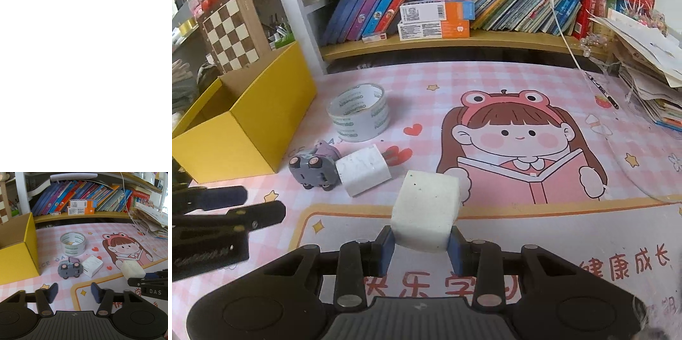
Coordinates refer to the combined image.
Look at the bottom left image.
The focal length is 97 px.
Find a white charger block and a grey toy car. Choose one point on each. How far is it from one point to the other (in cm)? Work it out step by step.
White charger block: at (92, 267), depth ≈ 24.6 cm
Grey toy car: at (70, 270), depth ≈ 23.4 cm
Gap in the image plane ≈ 5.6 cm
Depth gap = 24.6 - 23.4 = 1.2 cm
Total distance = sqrt(gap in the image plane^2 + depth gap^2) = sqrt(5.6^2 + 1.2^2) = 5.7 cm
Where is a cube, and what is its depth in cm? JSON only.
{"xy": [132, 270], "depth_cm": 18.5}
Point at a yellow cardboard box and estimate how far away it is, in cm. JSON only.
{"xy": [4, 265], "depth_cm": 18.5}
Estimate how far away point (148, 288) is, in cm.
10.8
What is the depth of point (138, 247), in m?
0.353
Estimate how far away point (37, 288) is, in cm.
23.0
